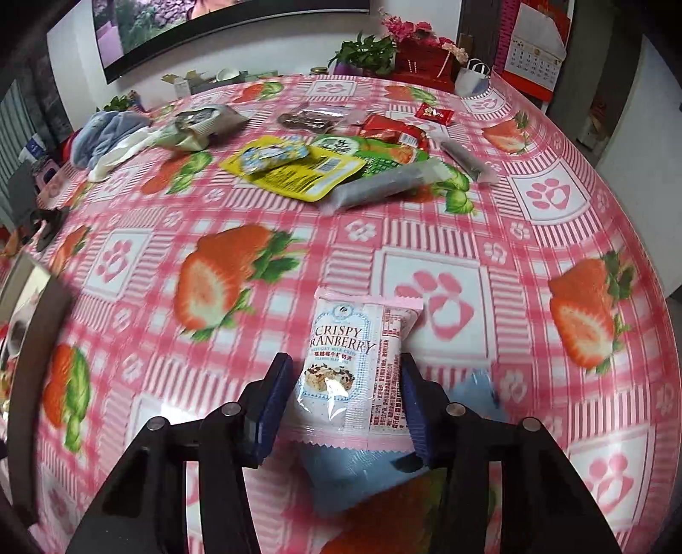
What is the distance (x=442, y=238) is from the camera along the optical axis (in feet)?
0.551

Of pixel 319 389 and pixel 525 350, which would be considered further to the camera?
pixel 525 350

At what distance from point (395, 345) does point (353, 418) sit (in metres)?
0.036

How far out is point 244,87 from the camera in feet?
1.160

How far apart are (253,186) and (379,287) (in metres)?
0.134

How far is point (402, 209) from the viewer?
0.181 m

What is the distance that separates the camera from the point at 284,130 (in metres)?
0.245

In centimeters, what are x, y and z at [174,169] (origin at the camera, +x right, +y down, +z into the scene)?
(-18.5, -13.4, 22.3)

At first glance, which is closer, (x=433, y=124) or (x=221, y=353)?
(x=221, y=353)

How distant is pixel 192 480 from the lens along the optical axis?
9.2cm

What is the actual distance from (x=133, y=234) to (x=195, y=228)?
74 millimetres

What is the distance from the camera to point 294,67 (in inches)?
40.75

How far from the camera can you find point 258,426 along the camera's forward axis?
71mm

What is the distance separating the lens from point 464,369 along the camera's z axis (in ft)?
0.406

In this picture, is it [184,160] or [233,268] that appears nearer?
[233,268]

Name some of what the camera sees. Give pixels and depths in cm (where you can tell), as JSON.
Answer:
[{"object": "light blue packet", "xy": [354, 469], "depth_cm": 9.4}, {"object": "gift bag", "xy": [469, 77]}]

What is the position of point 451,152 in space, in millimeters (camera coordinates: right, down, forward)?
(105, -135, 214)

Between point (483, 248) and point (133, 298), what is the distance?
25.1 cm
